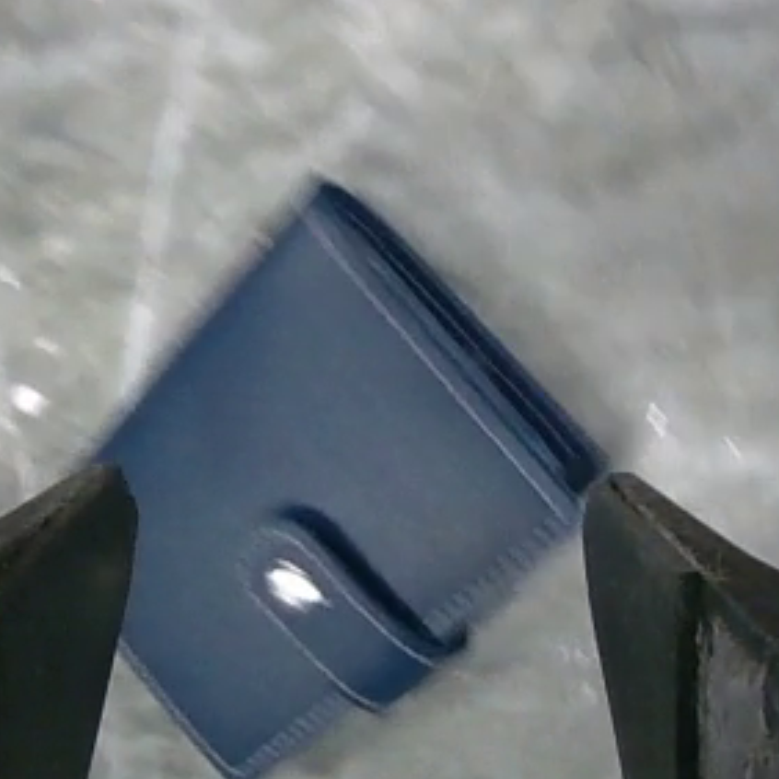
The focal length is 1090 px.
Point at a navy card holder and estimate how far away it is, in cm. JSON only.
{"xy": [352, 473], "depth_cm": 19.5}
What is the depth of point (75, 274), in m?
0.236
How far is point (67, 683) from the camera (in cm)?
12.3
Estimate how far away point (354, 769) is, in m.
0.236
